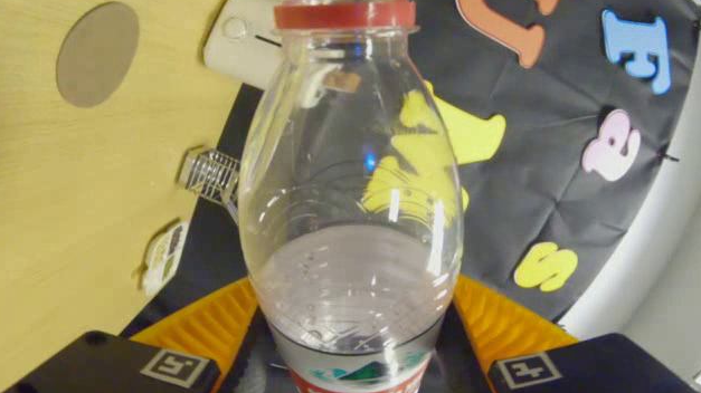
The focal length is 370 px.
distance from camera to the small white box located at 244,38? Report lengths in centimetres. 41.3 cm
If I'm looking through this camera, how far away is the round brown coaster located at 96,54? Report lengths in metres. 0.248 m
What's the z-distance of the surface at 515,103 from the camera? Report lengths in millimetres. 868 mm
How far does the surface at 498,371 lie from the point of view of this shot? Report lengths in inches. 2.9 in
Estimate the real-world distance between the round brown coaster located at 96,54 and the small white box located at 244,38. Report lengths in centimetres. 21.1 cm
